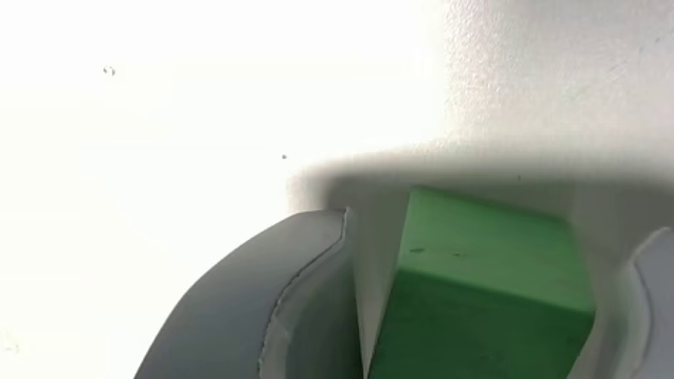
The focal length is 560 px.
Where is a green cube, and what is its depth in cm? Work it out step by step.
Location: (478, 310)
Edge pixels: (389, 295), (587, 340)
Apparent span = √((587 − 389)² + (340 − 295)²) = 203 px
Real span ≈ 3.9 cm
Distance from the camera = focal length × real span ÷ apparent span = 560 × 3.9 ÷ 203 = 10.8 cm
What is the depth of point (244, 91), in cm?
13.4
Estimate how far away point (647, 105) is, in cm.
12.0
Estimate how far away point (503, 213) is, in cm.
13.3
